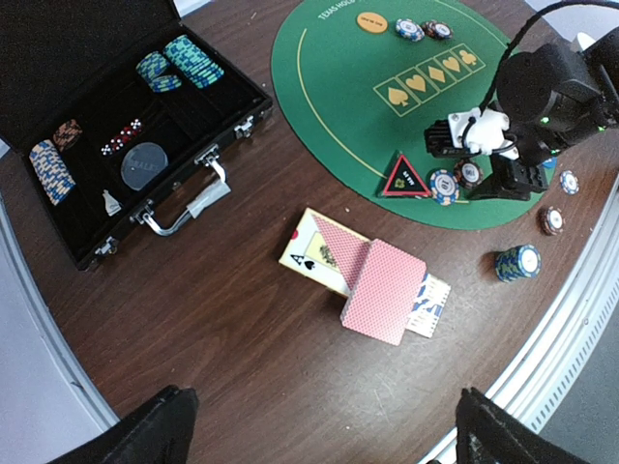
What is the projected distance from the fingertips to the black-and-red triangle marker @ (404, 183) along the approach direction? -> 30.3 cm or so.
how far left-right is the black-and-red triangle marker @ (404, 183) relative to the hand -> For the black-and-red triangle marker @ (404, 183): 9.8 cm to the right.
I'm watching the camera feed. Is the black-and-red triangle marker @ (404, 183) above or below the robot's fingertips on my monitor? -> The black-and-red triangle marker @ (404, 183) appears above the robot's fingertips in the picture.
